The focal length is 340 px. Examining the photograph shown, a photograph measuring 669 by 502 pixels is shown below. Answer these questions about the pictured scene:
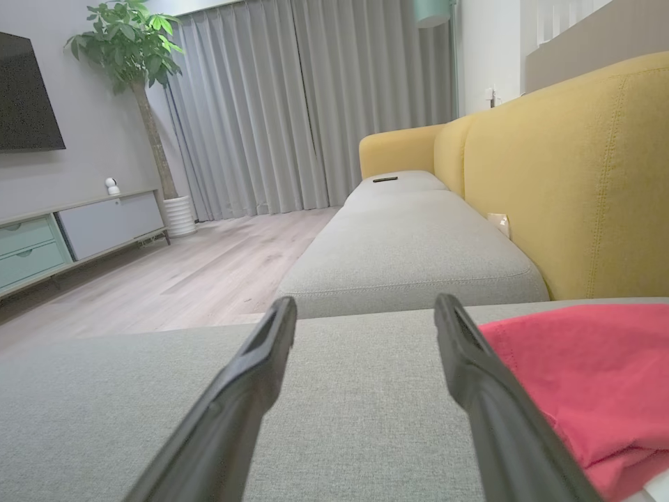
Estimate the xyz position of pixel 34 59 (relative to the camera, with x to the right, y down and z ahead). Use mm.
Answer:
(-2011, -1283, 2443)

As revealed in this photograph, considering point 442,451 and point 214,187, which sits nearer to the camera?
point 442,451

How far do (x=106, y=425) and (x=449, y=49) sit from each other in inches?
154.92

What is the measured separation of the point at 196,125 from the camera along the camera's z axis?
13.116 feet

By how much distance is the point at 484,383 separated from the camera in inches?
2.76

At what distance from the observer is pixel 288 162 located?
392.1 centimetres

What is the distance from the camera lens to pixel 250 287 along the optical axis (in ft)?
5.812

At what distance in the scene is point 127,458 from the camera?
0.273 meters

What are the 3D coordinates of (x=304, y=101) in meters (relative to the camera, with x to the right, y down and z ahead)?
(-0.308, -1.549, 3.723)

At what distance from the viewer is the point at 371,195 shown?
63.98 inches

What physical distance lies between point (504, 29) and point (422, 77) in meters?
1.768

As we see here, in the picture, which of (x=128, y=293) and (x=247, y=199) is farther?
(x=247, y=199)

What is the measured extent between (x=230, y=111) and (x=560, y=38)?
337.2cm

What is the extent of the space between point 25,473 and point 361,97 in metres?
3.813

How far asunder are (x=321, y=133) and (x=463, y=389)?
3928 millimetres

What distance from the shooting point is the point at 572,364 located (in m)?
0.205

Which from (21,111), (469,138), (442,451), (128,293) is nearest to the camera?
(442,451)

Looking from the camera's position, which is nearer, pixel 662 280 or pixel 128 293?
pixel 662 280

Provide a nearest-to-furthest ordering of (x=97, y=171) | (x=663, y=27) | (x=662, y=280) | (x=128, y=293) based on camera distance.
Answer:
1. (x=662, y=280)
2. (x=663, y=27)
3. (x=128, y=293)
4. (x=97, y=171)

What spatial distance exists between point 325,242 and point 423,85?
124.19 inches

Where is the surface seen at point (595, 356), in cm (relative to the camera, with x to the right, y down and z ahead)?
(16.8, 6.8, 20.2)

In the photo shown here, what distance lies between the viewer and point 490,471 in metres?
0.059

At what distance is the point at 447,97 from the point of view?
348.0 cm
